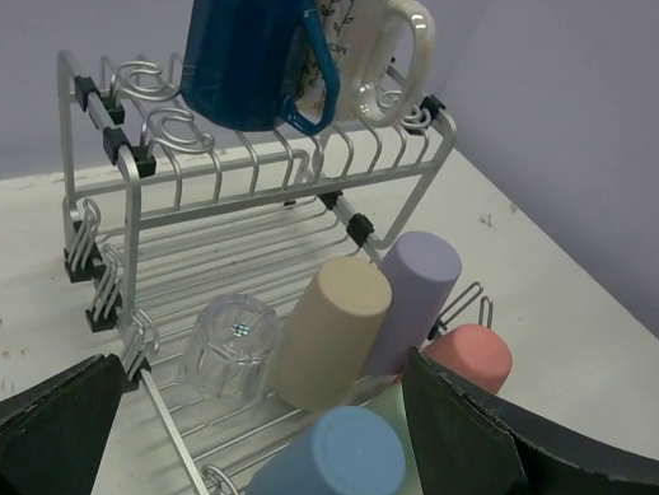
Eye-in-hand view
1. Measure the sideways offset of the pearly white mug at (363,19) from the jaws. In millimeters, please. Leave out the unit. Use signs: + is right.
65
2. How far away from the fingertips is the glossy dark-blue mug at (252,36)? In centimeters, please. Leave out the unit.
24.0
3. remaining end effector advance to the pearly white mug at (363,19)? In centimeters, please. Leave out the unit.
27.8
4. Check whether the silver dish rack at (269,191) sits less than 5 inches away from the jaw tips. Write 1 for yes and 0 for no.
0
